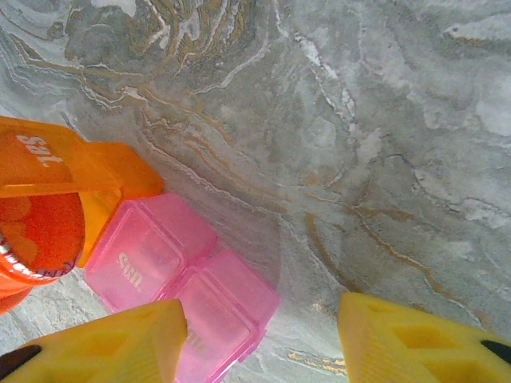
the translucent pink box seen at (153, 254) L-R distance from jaws (metres; positive means right)	-0.032
hand-cam up/down offset from the gripper's centerline to the translucent pink box (metres; positive means up)	+0.015
tool tip to the translucent pink box along axis (metres)	0.008
the orange container seen at (65, 183) from fingertips, gripper axes (metres; use signs: + is right and up and forward)	[-0.051, +0.039, +0.004]
